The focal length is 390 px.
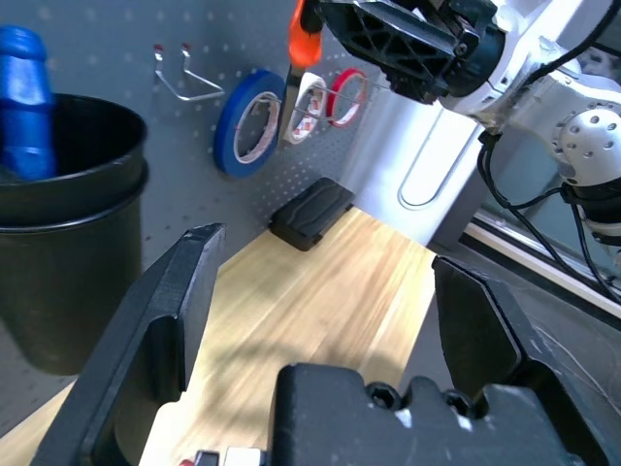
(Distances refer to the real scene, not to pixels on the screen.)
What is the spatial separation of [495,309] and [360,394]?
50mm

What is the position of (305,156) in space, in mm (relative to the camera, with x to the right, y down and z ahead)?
(-4, -126, 615)

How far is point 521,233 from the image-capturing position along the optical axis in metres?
2.004

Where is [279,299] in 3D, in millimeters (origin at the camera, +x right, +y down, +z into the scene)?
(-38, 89, 534)

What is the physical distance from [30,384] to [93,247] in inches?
9.50

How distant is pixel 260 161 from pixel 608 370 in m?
1.763

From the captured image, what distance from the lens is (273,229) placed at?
635 mm

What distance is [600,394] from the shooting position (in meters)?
1.413

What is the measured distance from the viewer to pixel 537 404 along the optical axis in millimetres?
66

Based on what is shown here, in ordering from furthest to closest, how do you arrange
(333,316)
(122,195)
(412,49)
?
(333,316) > (412,49) > (122,195)

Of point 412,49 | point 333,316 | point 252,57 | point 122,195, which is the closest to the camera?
point 122,195

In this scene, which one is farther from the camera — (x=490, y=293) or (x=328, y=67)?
(x=328, y=67)

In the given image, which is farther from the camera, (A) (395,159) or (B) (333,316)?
(A) (395,159)

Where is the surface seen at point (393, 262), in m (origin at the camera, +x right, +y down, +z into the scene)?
(0.149, 0.047, 0.662)

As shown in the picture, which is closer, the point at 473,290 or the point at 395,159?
the point at 473,290

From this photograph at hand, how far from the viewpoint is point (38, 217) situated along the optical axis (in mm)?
128

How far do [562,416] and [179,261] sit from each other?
90 mm

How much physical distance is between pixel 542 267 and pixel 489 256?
9.86 inches

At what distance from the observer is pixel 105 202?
142 mm

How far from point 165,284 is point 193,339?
1.5 centimetres

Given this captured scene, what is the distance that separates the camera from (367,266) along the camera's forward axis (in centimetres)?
63.8

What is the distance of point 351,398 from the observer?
2.39 inches

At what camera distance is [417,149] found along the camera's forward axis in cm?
95.7
